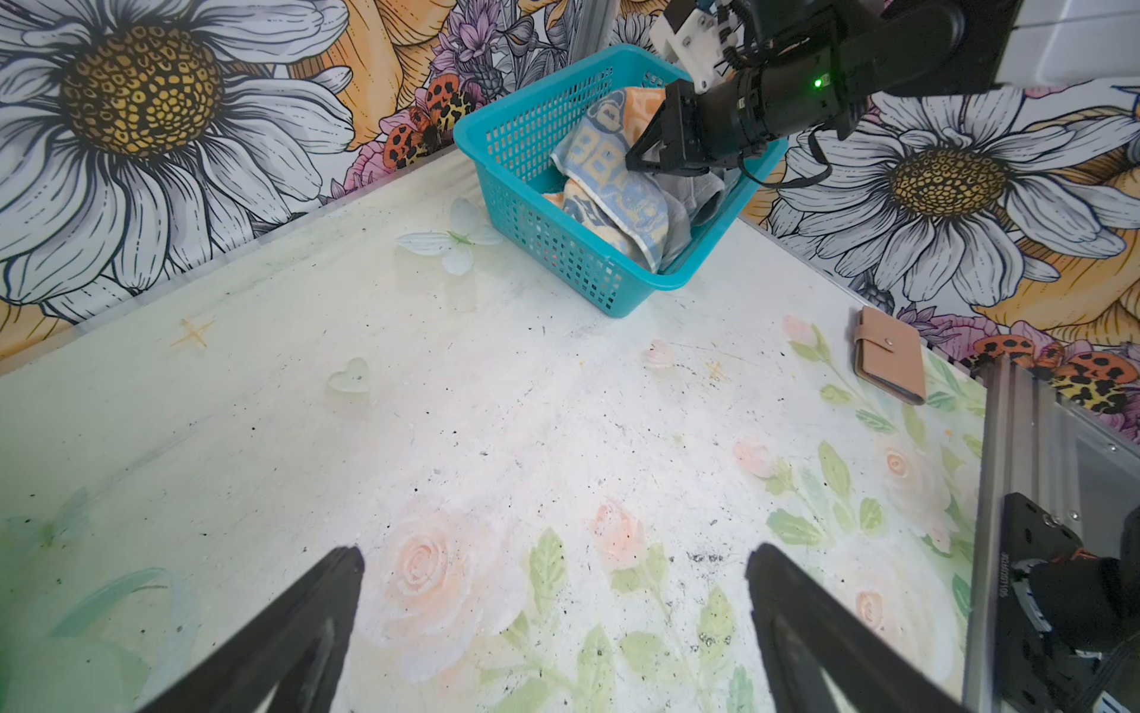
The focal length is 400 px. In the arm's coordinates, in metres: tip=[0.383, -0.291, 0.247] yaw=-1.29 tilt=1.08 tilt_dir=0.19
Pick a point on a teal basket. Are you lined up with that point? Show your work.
Teal basket: at (508, 137)
Where the gripper would land if lowered straight down: (497, 619)
Offset right in the image ~ -0.024 m (measured in the arm's xy plane; from this camera angle, the point appears right of the landing spot)
Offset up in the image ~ 0.415 m
Image right, in the arm's axes = (cos(yaw), sin(yaw)) = (cos(-1.29), sin(-1.29)) = (0.277, -0.961)
Image up, in the arm's axes = (-sin(yaw), cos(yaw)) = (0.961, 0.277)
Move = offset right * image right + offset up * image up = -0.024 * (0.277, -0.961) + 0.415 * (0.961, 0.277) = (0.392, 0.138) m
Target = tip + move = (0.383, -0.291) + (0.392, 0.138) = (0.775, -0.153) m
Distance to move = sqrt(0.392**2 + 0.138**2) = 0.416 m
Lined up (within 0.02 m)? 0.416 >= 0.02, so no
